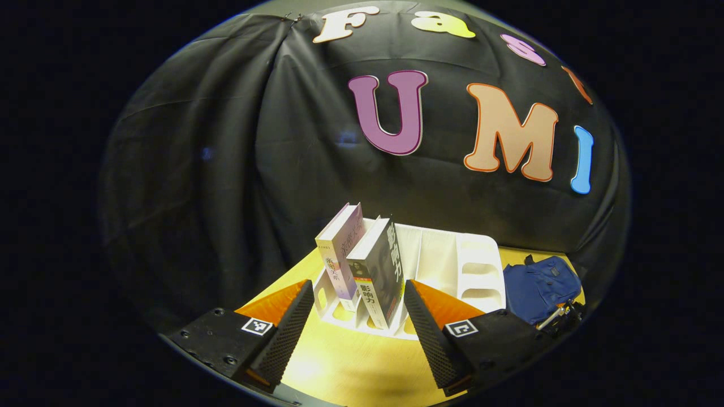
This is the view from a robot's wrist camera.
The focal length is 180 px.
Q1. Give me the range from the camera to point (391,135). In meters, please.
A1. 0.500 meters.

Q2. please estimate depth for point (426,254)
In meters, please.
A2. 0.418 meters.

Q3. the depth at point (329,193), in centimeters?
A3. 67.6 centimeters.

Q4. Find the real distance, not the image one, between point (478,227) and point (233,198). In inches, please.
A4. 34.0 inches.

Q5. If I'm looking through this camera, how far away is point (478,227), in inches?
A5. 21.5 inches.

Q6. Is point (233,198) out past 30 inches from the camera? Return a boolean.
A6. False

